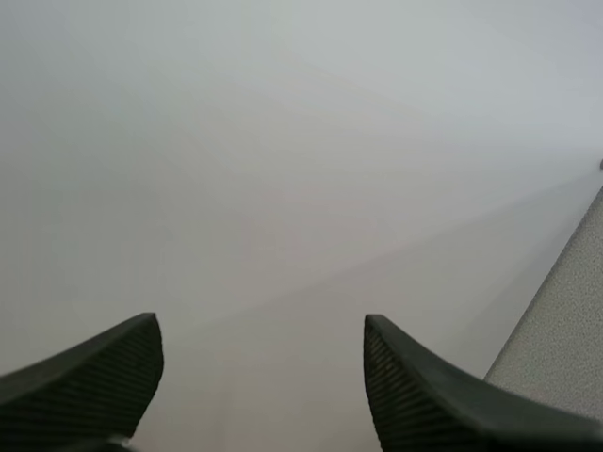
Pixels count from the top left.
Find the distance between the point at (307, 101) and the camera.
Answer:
Around 12.5 in
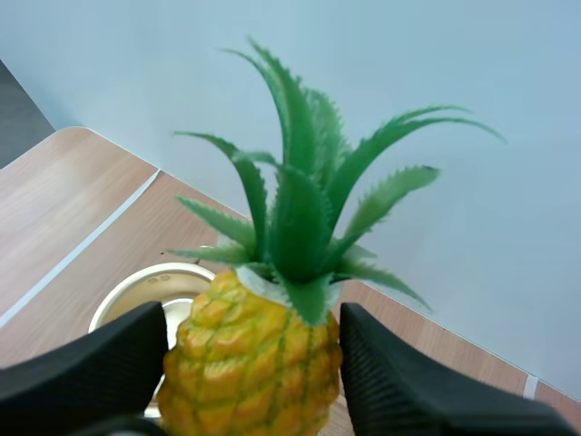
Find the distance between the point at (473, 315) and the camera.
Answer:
Around 16.4 in
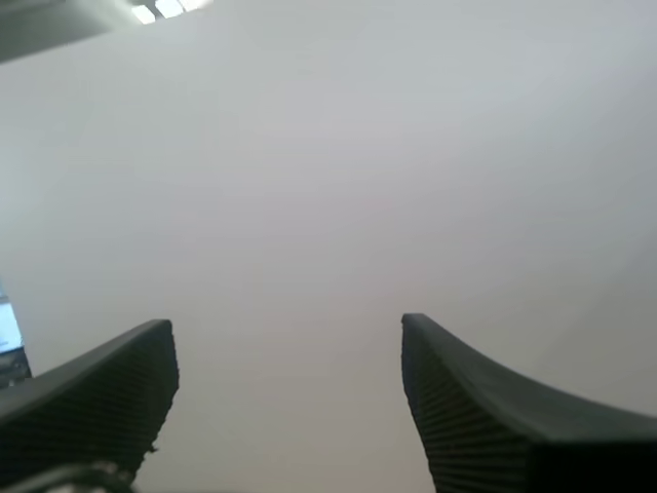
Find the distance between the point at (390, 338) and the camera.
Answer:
Around 20.7 in
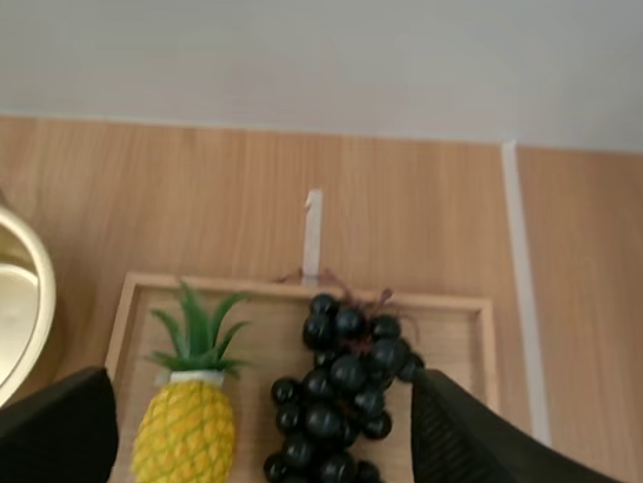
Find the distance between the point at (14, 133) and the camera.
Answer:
Around 18.3 in
